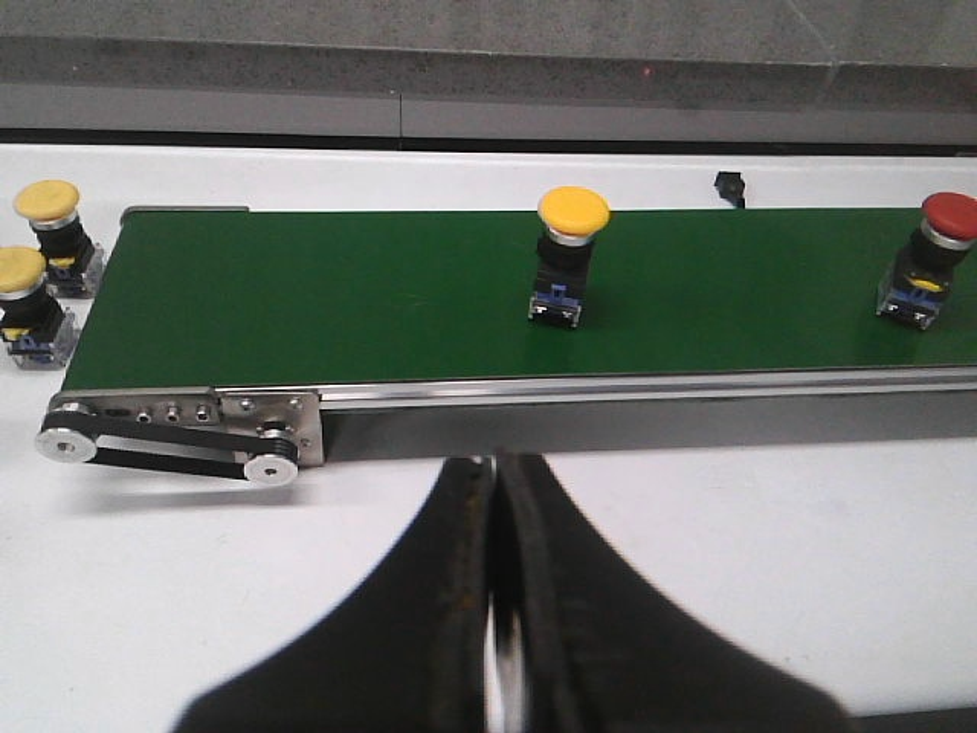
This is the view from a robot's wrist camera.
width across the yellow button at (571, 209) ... 3.7 cm
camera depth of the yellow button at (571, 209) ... 39.4 cm
